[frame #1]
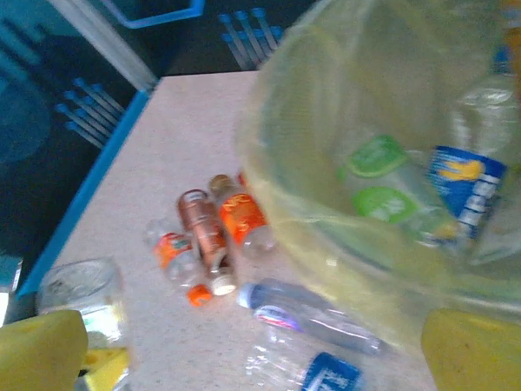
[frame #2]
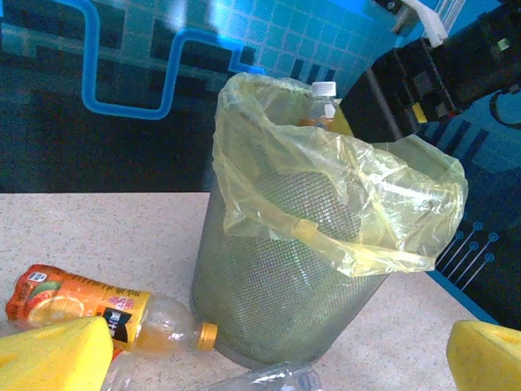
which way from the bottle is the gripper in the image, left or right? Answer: right
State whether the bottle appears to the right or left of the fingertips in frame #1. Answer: left
